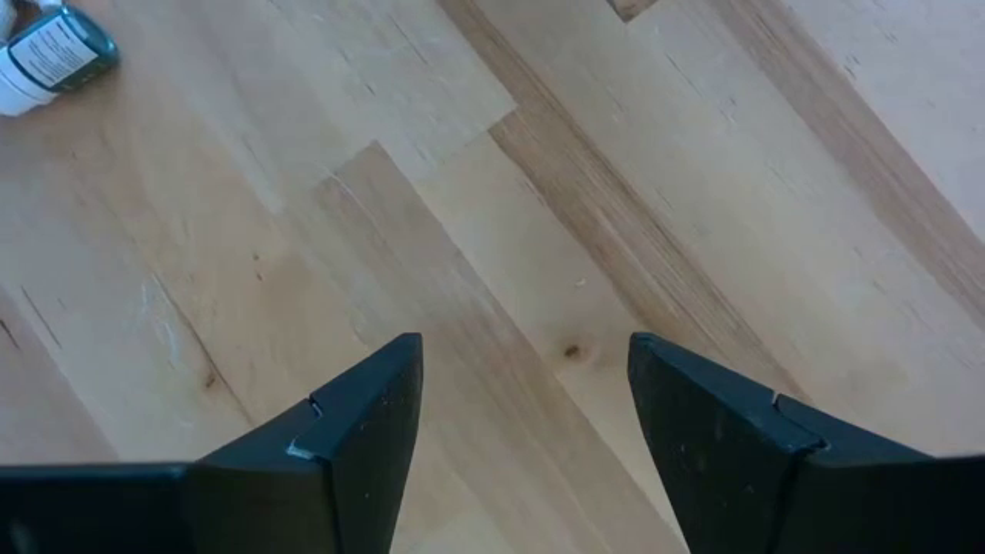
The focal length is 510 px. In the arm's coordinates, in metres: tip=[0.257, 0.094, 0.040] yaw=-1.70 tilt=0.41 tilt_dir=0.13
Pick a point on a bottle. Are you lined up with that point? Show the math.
Bottle: at (45, 56)
Spot straight below the gripper: (542, 339)
Offset right in the image ≈ -0.154 m
Offset up in the image ≈ 0.089 m
Image right, in the arm's axes = (cos(yaw), sin(yaw)) = (cos(-1.70), sin(-1.70)) = (-0.129, -0.992)
Image up, in the arm's axes = (-sin(yaw), cos(yaw)) = (0.992, -0.129)
Move = offset right · image right + offset up · image up = -0.154 · (-0.129, -0.992) + 0.089 · (0.992, -0.129) = (0.108, 0.141) m
Goal = tip + move = (0.257, 0.094) + (0.108, 0.141) = (0.365, 0.235) m
Distance to move = √(0.108² + 0.141²) = 0.178 m
Lined up (within 0.02 m)? 0.178 ≥ 0.02, so no
